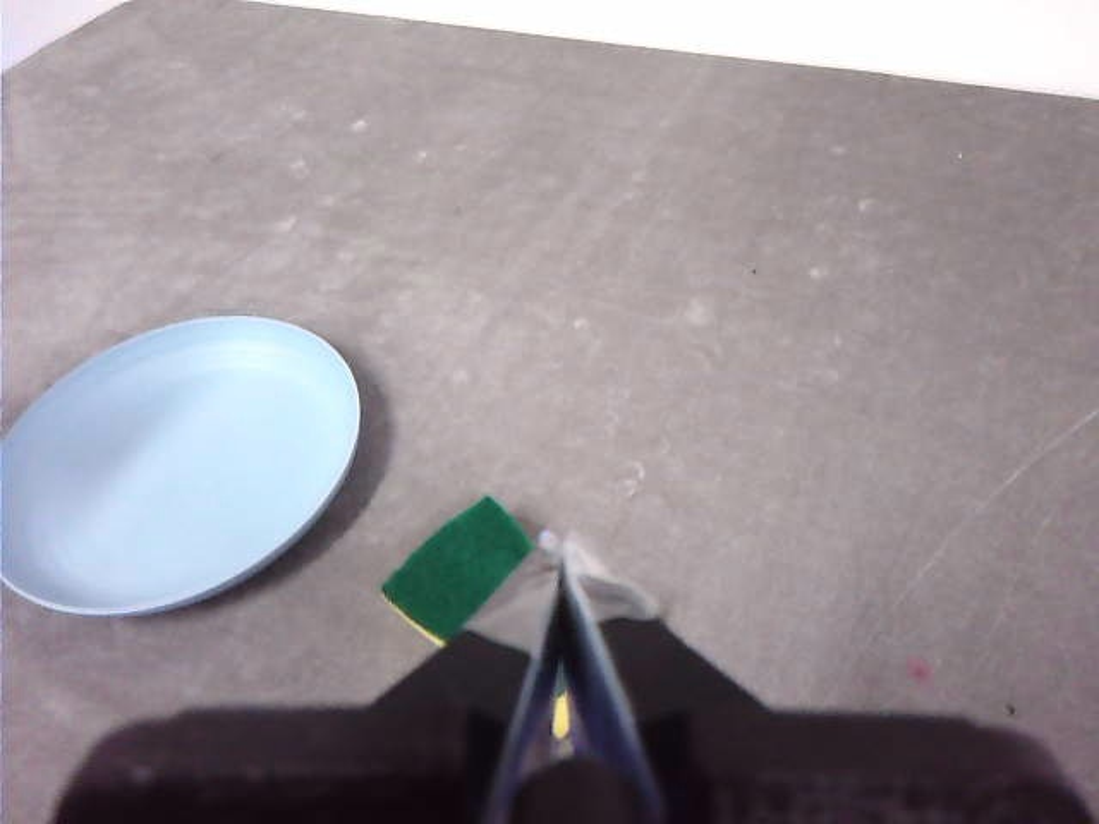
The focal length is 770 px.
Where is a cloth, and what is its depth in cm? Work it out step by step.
Pixel: (454, 570)
Edges: (409, 621), (509, 513)
Apparent size = sqrt((509 - 409)^2 + (621 - 513)^2) = 147 px
Physical size ≈ 6.7 cm
Distance from the camera = focal length * physical size / apparent size = 770 * 6.7 / 147 = 35.1 cm
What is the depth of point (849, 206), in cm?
56.1
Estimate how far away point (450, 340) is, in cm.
50.1
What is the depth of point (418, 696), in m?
0.081
